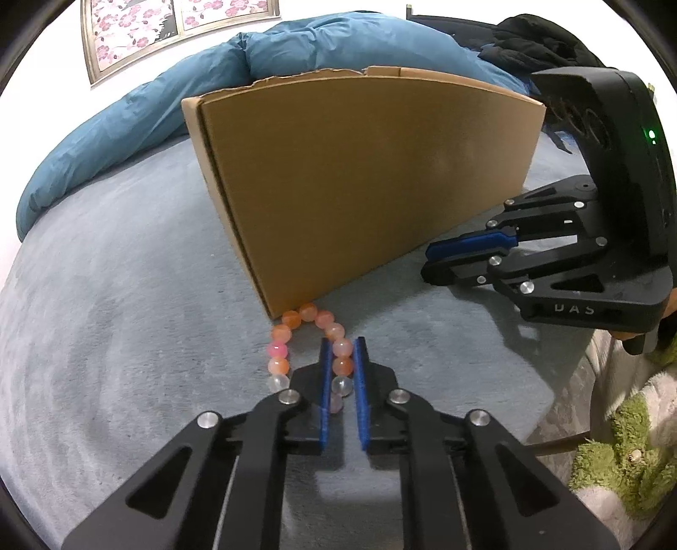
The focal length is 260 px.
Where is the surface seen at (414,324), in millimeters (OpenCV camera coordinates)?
(40, 21, 132)

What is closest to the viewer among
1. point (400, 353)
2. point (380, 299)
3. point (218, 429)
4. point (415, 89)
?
point (218, 429)

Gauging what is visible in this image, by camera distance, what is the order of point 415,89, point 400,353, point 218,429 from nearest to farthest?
point 218,429
point 415,89
point 400,353

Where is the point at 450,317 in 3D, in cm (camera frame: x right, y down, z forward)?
(6.1, 1.8, 13.3)

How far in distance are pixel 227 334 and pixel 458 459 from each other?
125 mm

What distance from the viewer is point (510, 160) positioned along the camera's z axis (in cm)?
16.8

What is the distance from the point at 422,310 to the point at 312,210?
0.080m

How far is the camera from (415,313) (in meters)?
0.137

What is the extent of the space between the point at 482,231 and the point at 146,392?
8.56 inches

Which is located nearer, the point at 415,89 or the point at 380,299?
the point at 415,89

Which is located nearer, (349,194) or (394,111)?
(394,111)

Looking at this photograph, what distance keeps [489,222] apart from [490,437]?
5.12 inches

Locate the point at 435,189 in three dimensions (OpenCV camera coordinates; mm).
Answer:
(57, -57, 139)

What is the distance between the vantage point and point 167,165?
357mm

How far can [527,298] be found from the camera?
0.307 feet

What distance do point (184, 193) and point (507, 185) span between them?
0.349 meters

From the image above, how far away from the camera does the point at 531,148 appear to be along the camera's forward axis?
178mm

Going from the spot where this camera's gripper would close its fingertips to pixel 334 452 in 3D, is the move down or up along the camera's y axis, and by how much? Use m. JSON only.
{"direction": "down", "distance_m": 0.035}

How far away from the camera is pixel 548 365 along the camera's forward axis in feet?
0.349

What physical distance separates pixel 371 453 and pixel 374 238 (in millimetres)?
106

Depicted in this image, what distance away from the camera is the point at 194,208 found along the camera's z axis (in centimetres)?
23.0

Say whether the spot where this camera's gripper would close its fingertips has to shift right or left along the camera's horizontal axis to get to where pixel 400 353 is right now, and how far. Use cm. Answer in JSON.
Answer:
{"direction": "right", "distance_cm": 3.0}

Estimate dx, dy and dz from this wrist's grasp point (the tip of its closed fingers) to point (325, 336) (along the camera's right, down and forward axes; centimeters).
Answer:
(-0.7, -0.9, 0.0)

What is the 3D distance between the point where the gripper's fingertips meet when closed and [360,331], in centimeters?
1.6

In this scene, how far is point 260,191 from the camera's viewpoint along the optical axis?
0.086 m

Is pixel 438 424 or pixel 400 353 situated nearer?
pixel 438 424

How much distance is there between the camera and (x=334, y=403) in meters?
0.105
